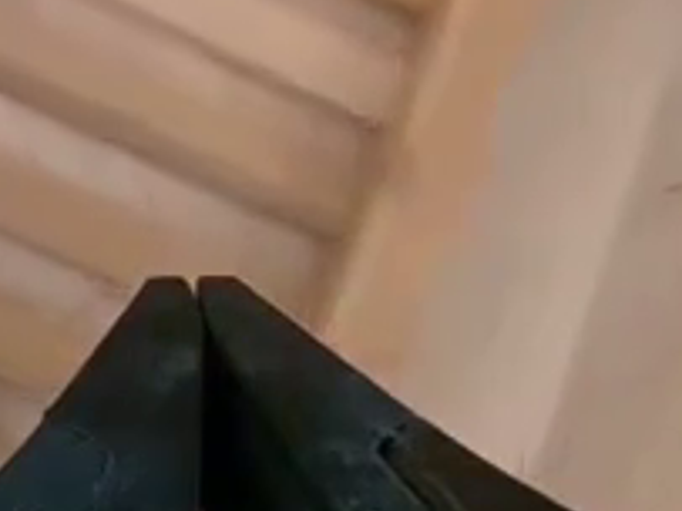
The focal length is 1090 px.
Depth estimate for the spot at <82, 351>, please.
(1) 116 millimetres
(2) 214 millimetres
2
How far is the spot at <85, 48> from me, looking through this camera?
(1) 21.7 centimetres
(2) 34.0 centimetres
1
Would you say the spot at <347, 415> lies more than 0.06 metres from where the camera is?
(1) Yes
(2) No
1
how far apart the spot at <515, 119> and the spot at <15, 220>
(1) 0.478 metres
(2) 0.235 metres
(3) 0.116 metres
3
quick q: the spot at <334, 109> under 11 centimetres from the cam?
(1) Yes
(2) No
2
